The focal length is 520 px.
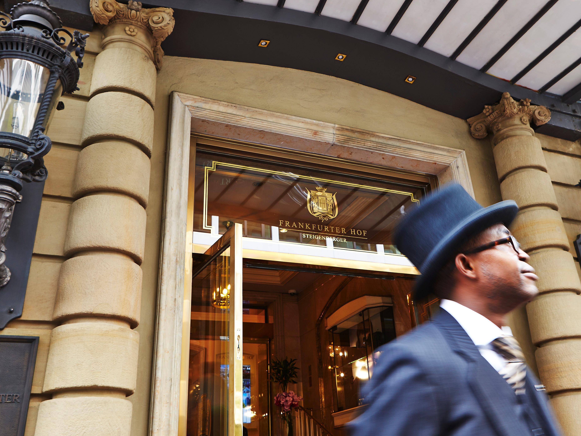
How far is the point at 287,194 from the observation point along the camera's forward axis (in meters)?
6.10

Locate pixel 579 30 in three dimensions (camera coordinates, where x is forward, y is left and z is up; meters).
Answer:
(5.91, -3.39, 2.20)

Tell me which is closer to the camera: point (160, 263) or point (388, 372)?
point (388, 372)

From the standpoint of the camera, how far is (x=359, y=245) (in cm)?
625

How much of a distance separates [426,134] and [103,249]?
14.0 feet

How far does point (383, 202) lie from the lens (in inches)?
259

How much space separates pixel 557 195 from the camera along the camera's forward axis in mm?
6659

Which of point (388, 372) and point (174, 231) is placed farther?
point (174, 231)

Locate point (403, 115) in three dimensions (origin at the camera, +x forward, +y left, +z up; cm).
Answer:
(653, -144, 131)

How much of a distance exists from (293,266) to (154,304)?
69.8 inches

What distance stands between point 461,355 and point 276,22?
4.87m

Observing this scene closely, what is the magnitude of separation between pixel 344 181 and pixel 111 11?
10.6 feet

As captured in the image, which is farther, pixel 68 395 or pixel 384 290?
pixel 384 290

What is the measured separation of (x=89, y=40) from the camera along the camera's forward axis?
4.96 metres

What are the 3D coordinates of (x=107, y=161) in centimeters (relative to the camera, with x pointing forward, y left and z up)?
(432, 152, 47)

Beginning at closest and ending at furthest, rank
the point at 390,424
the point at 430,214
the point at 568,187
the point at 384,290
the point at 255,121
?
the point at 390,424
the point at 430,214
the point at 255,121
the point at 568,187
the point at 384,290

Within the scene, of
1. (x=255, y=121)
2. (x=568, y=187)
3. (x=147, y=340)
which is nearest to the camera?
(x=147, y=340)

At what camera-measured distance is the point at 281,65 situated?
607cm

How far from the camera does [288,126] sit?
578cm

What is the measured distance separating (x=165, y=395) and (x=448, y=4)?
4881mm

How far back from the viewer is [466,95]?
656cm

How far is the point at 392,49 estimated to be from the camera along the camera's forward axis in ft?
19.5

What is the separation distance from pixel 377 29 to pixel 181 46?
2.27 m
